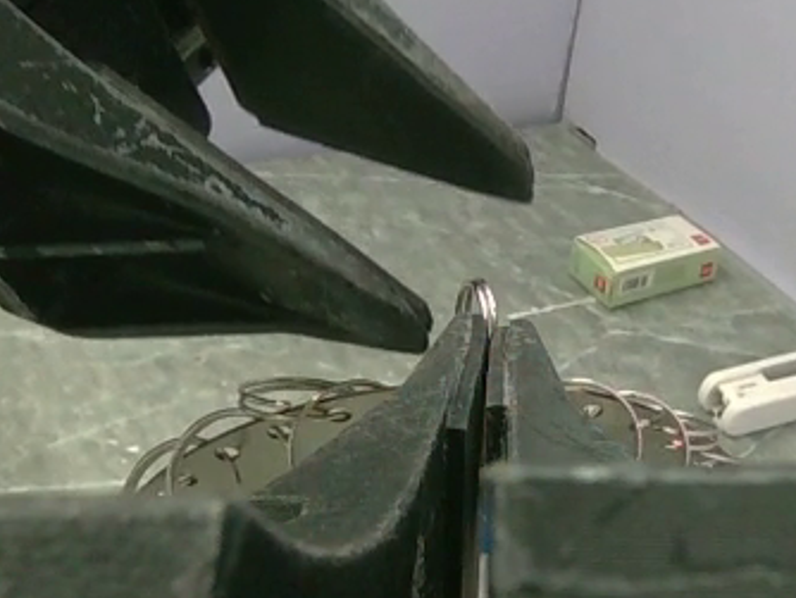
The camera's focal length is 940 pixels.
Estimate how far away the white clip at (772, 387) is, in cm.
61.7
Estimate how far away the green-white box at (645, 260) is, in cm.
76.5
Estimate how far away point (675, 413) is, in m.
0.626
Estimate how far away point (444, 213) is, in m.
0.808
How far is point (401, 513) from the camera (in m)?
0.070
